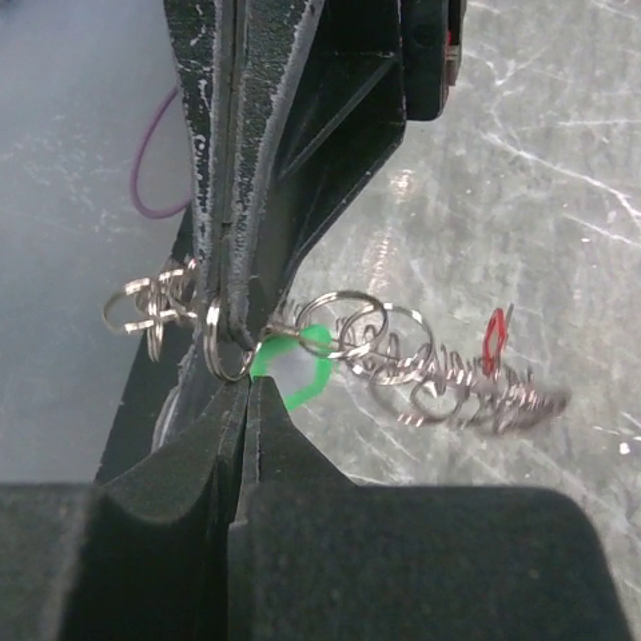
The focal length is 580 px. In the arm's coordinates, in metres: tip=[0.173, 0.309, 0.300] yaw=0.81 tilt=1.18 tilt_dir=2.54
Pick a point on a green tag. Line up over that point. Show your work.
Green tag: pixel (283, 341)
Where the gripper would land: (418, 451)
Offset right in the image: about 0.005 m (measured in the arm's xy plane; from this camera angle, the point appears left of the landing spot)
Offset up in the image: about 0.015 m
Image right, in the arm's axes = (cos(yaw), sin(yaw)) = (cos(0.81), sin(0.81)) = (0.689, 0.724)
Image up, in the arm's axes = (-sin(yaw), cos(yaw)) = (-0.724, 0.689)
Move = offset right * image right + offset up * image up = 0.005 * (0.689, 0.724) + 0.015 * (-0.724, 0.689) = (-0.007, 0.014) m
Goal = tip + move = (0.173, 0.309) + (-0.007, 0.014) = (0.166, 0.323) m
Length of the move = sqrt((-0.007)^2 + 0.014^2) = 0.016 m
Lined up before the move (within 0.02 m)? 0.016 < 0.02, so yes
